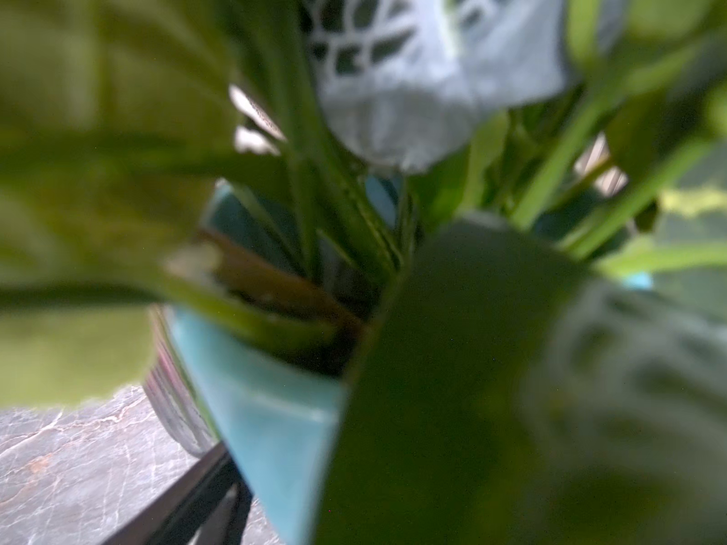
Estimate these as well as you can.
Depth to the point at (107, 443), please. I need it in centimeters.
Somewhere near 26.1 cm.

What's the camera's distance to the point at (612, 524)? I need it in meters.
It's roughly 0.039 m from the lens.

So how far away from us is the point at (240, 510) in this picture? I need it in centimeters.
Estimated at 9.4 cm.

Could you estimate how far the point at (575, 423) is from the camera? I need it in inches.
Depth: 1.8 in.

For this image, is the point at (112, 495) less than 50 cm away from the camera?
yes

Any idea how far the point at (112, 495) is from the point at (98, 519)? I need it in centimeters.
About 1.2 cm, straight-line.

